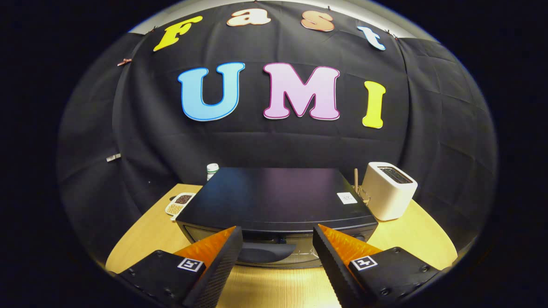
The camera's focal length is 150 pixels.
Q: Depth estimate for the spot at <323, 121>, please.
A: 0.682 m.
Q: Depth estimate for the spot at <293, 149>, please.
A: 0.711 m.
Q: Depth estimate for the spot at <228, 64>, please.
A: 0.560 m.
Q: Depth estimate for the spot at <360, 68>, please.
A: 0.599 m.
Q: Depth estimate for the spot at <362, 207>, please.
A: 0.208 m.
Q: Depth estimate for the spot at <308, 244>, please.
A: 0.185 m.
